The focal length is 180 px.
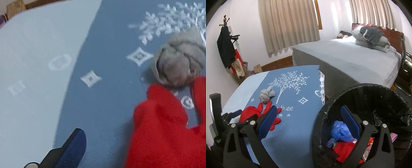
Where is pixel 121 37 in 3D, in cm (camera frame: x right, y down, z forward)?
(2.5, -6.6, 25.2)

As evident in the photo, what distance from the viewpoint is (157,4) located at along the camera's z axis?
0.32m

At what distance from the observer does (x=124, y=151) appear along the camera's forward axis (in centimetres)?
13.8

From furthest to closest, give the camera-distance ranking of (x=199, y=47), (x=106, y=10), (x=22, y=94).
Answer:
(x=106, y=10)
(x=22, y=94)
(x=199, y=47)

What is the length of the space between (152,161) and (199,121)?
79 millimetres

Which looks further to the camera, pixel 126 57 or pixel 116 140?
pixel 126 57

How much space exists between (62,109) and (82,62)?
0.231 ft

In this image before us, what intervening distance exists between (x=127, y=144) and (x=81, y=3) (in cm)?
33.9

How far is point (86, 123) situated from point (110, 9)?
24.2cm

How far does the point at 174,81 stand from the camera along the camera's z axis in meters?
0.16

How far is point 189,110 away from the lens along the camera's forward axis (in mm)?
148

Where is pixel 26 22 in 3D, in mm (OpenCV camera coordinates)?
(-184, -134, 374)

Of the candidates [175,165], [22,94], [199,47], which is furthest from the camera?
[22,94]

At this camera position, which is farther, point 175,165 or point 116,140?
point 116,140

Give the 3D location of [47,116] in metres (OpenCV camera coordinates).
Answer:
(-0.059, 0.032, 0.180)

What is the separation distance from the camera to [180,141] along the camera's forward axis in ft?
0.32

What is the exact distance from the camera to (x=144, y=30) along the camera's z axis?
0.25m

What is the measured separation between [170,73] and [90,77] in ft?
0.30

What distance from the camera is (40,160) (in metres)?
0.15

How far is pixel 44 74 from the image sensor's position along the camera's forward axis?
0.23m

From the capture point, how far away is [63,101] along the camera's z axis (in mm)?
189

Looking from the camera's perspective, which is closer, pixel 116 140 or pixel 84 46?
pixel 116 140

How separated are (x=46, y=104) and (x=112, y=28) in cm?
15.6
